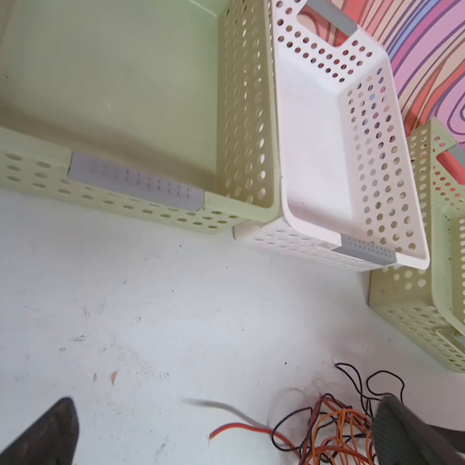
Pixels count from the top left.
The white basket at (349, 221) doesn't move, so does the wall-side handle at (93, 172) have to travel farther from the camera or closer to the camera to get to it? Farther
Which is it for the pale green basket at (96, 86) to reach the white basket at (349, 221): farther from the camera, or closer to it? Farther
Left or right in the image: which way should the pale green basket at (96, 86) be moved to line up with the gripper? Right
